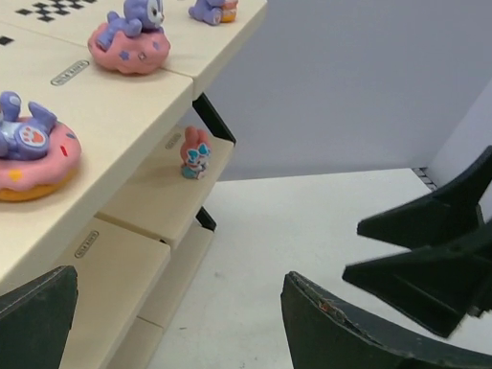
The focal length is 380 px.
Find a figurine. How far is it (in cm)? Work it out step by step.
Pixel: (195, 150)
Edge pixels: (195, 127), (195, 178)
Span in pixels = 178 - 127 = 51 px
Real span ≈ 7.0 cm
Distance from the camera = focal length × real span / span in pixels = 380 × 7.0 / 51 = 52.2 cm
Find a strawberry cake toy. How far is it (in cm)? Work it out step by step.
Pixel: (129, 43)
Edge pixels: (90, 37), (166, 37)
Span in pixels = 166 - 90 = 76 px
Real span ≈ 5.4 cm
Distance from the camera = focal length × real span / span in pixels = 380 × 5.4 / 76 = 27.0 cm
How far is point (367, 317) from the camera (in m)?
0.10
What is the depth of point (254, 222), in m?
0.81
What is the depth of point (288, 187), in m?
0.90
